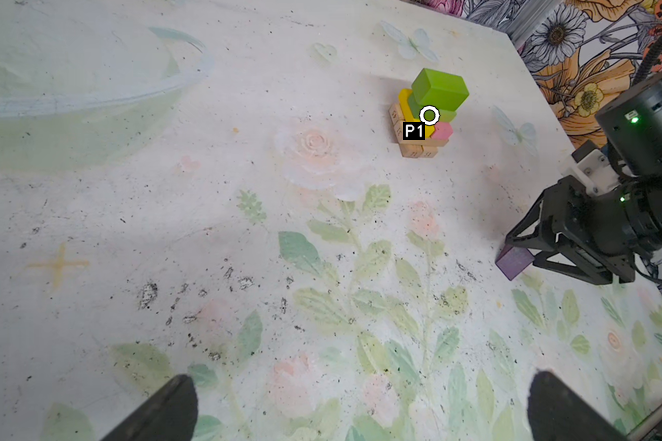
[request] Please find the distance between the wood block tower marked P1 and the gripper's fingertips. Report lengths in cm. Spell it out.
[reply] Thirty-eight centimetres.
